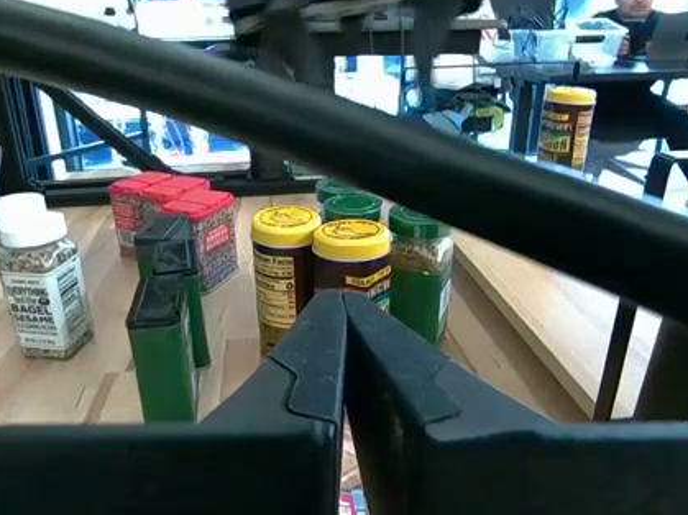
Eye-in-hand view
* **the green-lidded spice jar near 156,320 left-right relation to gripper:** left
* **fingertip-to-yellow-lidded spice jar near 284,222 lateral offset (cm; count left as positive):** 1.2
* **the green-lidded spice jar near 156,320 forward distance from tips along the tool axis (cm):** 10.0
